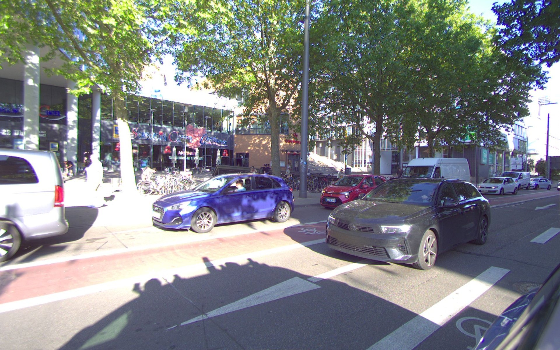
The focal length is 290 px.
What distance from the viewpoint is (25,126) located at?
1970cm

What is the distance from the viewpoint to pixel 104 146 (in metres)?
35.5

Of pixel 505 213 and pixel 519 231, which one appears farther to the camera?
pixel 505 213

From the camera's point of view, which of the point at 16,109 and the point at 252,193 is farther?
the point at 16,109

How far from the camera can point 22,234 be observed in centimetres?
511

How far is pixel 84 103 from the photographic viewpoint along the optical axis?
124ft

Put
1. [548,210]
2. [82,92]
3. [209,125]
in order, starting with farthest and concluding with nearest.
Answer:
[209,125]
[548,210]
[82,92]

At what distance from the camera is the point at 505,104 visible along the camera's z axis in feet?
89.1

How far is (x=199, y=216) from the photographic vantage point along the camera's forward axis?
7.20 meters

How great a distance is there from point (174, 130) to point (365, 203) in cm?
3932

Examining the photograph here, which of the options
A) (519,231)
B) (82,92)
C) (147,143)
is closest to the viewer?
(519,231)

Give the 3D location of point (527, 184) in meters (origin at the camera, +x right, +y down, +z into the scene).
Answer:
(27.82, 1.35, 32.09)

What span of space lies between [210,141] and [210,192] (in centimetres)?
3798

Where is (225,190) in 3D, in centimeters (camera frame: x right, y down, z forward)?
(-134, 49, 765)

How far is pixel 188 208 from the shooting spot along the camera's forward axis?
699cm

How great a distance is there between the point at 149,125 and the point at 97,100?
21.2ft

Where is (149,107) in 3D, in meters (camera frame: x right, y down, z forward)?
(-16.89, -8.23, 38.68)

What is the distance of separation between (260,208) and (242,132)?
38.9m

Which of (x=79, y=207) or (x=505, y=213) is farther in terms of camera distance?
(x=505, y=213)

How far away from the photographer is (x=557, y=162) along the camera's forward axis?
51473mm

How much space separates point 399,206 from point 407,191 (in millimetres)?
1770

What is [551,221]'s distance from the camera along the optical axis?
9.35m

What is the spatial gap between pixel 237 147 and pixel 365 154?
124 feet
